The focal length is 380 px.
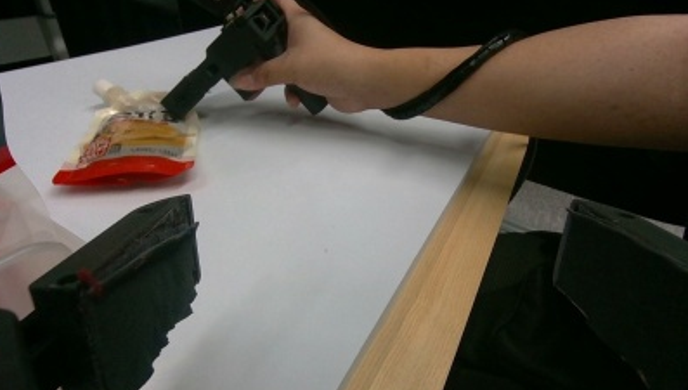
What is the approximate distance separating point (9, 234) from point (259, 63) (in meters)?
0.226

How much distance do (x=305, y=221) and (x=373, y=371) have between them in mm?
109

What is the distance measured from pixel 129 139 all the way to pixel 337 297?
0.212 meters

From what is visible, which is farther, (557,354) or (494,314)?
(494,314)

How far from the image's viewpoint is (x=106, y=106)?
37.7 centimetres

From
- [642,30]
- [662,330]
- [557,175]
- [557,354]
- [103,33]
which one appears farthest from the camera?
[103,33]

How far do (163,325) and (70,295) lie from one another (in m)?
0.025

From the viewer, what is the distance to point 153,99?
361 mm

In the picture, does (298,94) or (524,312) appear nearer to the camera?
(524,312)

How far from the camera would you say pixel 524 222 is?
1.264 metres

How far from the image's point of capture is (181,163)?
0.285 metres

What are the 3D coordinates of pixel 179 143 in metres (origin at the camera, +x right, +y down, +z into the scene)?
(-0.136, -0.043, 0.310)

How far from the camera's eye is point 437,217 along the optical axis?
0.282 m

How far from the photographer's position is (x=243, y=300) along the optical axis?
204mm

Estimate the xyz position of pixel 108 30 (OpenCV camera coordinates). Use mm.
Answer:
(-1319, -921, 2093)

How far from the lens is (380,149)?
359 mm

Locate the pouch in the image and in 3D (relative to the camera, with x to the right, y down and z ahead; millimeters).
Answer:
(132,143), at (-165, -41, 292)

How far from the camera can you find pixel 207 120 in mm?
373
